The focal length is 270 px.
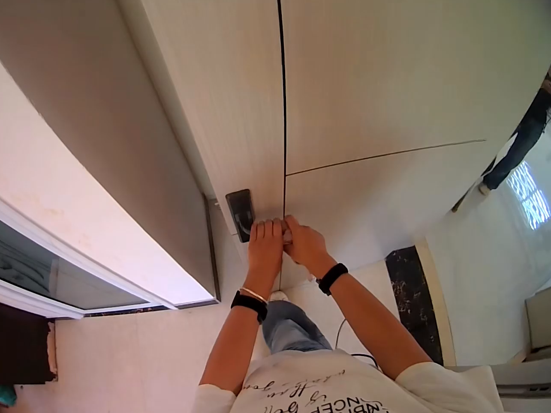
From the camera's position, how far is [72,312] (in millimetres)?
1438

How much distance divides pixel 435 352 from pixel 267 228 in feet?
5.312

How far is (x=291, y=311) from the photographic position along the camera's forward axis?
1.334 meters

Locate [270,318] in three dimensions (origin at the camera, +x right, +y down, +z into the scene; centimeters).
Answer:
(-1.3, 63.2, 141.1)

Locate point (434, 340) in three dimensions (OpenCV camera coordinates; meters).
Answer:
(1.131, 0.836, 1.395)

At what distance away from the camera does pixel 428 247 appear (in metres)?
1.650

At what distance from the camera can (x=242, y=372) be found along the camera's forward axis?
350 millimetres

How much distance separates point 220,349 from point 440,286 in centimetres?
174.3

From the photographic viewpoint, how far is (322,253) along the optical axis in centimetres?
54.9

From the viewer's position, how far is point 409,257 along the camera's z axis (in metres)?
1.737

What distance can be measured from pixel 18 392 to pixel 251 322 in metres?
2.655

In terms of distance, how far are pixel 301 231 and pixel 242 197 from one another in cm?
14.5

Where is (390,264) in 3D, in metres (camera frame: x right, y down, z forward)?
(0.815, 0.370, 1.694)

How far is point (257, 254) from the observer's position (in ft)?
1.747

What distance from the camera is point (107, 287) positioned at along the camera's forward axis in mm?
1397

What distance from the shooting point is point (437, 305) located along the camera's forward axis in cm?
149.3
